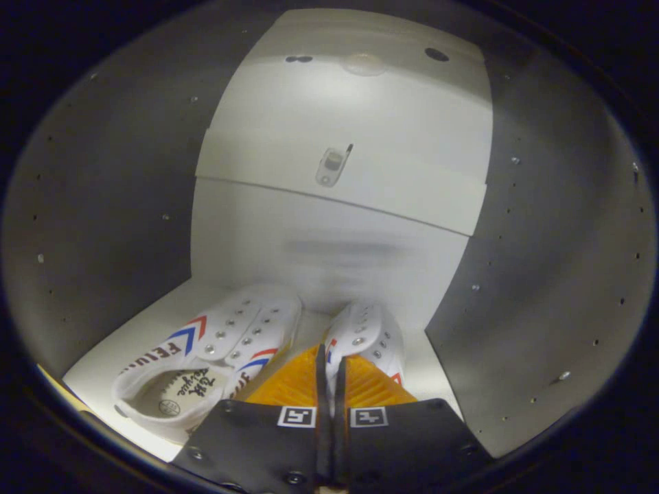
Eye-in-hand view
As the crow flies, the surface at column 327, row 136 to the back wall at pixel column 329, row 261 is 15.5 centimetres.
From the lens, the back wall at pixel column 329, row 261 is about 24.7 centimetres away.
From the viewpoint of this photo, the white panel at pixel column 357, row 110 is 19.8 centimetres away.
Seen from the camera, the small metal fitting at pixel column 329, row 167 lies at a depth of 21.7 centimetres.
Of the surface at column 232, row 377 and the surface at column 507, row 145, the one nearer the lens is the surface at column 232, row 377.
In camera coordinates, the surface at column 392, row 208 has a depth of 22.3 centimetres.
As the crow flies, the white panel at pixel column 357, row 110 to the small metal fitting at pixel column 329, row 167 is 8.3 centimetres.
